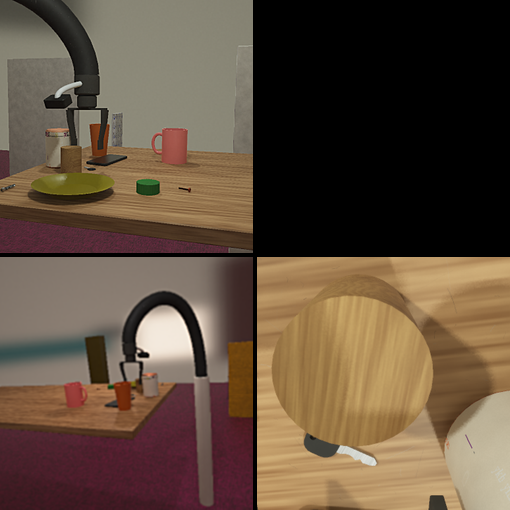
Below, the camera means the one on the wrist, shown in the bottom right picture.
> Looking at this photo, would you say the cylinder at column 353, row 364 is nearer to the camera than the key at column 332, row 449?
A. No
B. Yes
B
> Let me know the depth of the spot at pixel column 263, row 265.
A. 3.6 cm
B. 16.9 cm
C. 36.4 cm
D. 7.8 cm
B
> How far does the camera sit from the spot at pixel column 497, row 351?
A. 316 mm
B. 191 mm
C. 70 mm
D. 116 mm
B
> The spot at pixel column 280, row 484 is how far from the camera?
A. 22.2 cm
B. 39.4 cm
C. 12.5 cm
A
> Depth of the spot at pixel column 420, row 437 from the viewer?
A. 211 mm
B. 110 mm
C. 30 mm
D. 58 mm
A
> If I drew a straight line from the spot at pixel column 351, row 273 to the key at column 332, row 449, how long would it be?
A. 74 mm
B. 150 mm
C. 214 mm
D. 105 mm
D
